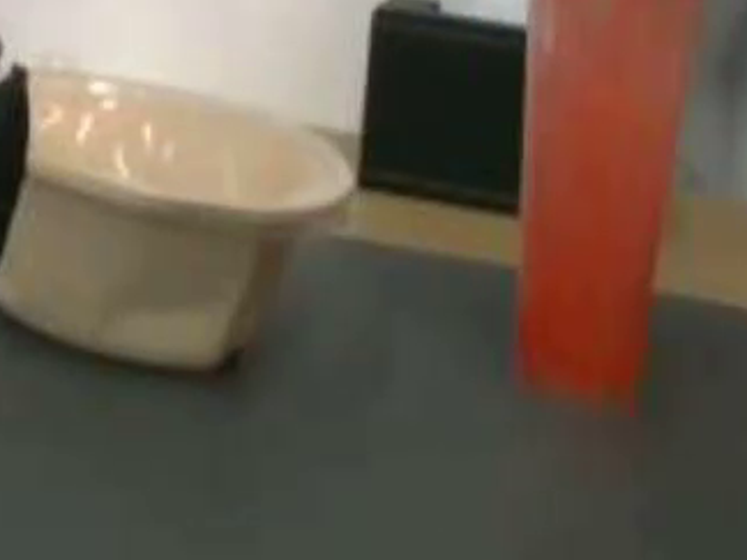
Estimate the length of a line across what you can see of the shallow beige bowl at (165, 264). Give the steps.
Physical size ≈ 12.8 cm
Edges: (148, 361), (197, 96)
Apparent size = √((197 - 148)² + (361 - 96)²) = 269 px
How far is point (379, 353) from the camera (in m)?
0.508
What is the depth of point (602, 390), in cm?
48.8
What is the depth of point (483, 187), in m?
0.777
